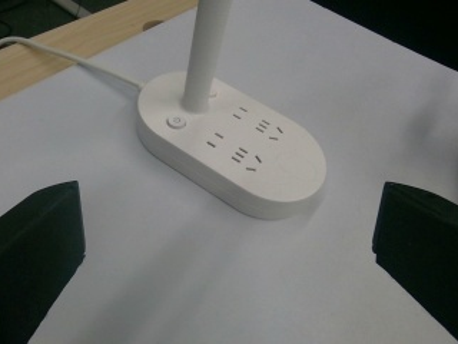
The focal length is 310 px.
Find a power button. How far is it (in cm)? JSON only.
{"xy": [176, 122], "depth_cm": 26.3}
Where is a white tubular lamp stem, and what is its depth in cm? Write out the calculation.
Pixel: (193, 85)
Endpoints: (190, 52), (217, 57)
Size in pixels = √((217 - 190)² + (57 - 52)²) = 27 px
True size ≈ 2.1 cm
Depth = focal length · true size / size in pixels = 310 · 2.1 / 27 = 24.1 cm
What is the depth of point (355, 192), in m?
0.295
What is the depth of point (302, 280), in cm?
23.6
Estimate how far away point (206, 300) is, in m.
0.216
